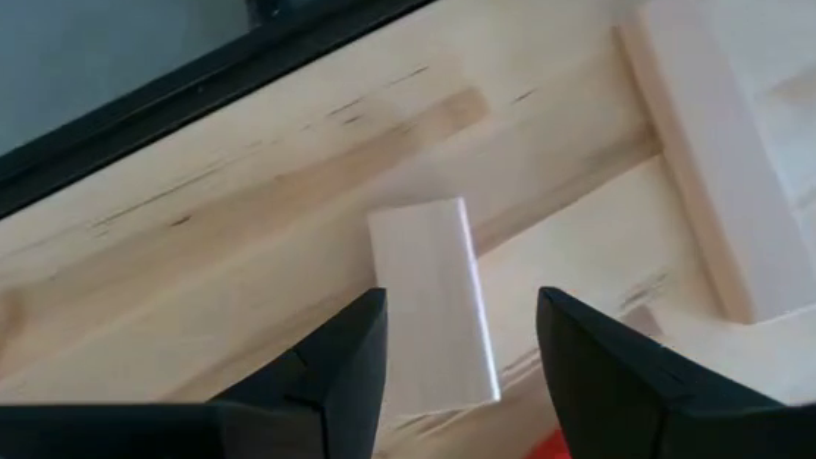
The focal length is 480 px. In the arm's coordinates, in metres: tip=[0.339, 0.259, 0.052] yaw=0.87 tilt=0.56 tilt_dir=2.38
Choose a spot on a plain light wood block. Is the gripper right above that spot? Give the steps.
Plain light wood block: pixel (441, 368)
Where the gripper would land: (452, 309)
Gap right in the picture ≈ -0.004 m
Gap up in the picture ≈ -0.017 m
Picture right, in the arm's axes = (cos(yaw), sin(yaw)) = (cos(0.87), sin(0.87)) = (0.645, 0.764)
Picture up, in the arm's axes = (-sin(yaw), cos(yaw)) = (-0.764, 0.645)
Move = gap right × picture right + gap up × picture up = -0.004 × (0.645, 0.764) + (-0.017) × (-0.764, 0.645) = (0.010, -0.014) m
Target = tip + move = (0.339, 0.259) + (0.010, -0.014) = (0.349, 0.245) m
Length of the move = √(0.010² + (-0.014)²) = 0.017 m
Lined up (within 0.02 m)? 0.017 < 0.02, so yes
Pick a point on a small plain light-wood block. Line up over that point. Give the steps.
Small plain light-wood block: pixel (771, 283)
Where the gripper would land: (452, 309)
Gap right in the picture ≈ 0.107 m
Gap up in the picture ≈ 0.009 m
Picture right, in the arm's axes = (cos(yaw), sin(yaw)) = (cos(0.87), sin(0.87)) = (0.645, 0.764)
Picture up, in the arm's axes = (-sin(yaw), cos(yaw)) = (-0.764, 0.645)
Move = gap right × picture right + gap up × picture up = 0.107 × (0.645, 0.764) + 0.009 × (-0.764, 0.645) = (0.062, 0.088) m
Target = tip + move = (0.339, 0.259) + (0.062, 0.088) = (0.401, 0.347) m
Length of the move = √(0.062² + 0.088²) = 0.108 m
Lined up already (within 0.02 m)? 0.108 ≥ 0.02, so no
